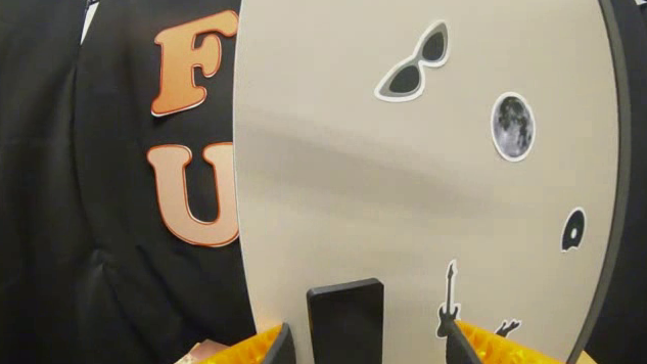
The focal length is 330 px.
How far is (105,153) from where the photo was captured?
850 millimetres

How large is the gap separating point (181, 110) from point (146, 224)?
14.61 inches

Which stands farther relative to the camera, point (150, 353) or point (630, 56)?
point (150, 353)

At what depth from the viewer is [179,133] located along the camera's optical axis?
781 mm

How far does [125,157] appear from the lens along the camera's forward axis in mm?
836

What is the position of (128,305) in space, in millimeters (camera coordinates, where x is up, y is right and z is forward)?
(-426, -629, 854)

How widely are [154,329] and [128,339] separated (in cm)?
11.4

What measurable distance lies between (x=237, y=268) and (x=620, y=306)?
118.5 cm

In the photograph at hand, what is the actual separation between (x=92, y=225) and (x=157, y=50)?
59.9 cm

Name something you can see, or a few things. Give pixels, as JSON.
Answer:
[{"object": "guitar", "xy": [448, 301]}, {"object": "round moon", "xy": [514, 126]}, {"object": "dark handle", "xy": [347, 363]}]

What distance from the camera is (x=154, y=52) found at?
0.79 meters

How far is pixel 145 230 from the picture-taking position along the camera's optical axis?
85.4cm

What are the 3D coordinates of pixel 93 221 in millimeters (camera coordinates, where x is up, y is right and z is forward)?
(-125, -699, 827)

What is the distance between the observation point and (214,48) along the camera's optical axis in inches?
29.45

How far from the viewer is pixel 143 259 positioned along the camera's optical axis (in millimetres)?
875

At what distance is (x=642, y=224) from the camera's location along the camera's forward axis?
0.66m
